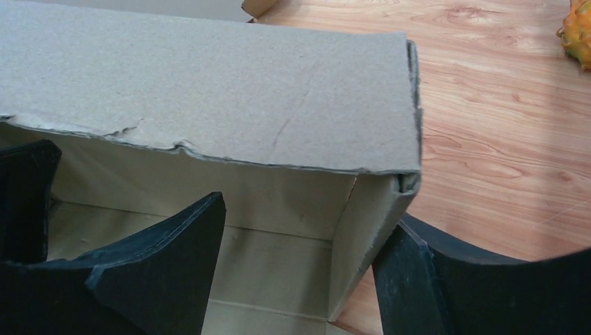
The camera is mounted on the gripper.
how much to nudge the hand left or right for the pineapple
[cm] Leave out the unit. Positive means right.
25.6

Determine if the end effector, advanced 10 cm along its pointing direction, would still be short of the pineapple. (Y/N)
Y

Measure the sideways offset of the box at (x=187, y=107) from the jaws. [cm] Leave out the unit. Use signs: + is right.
-2.3

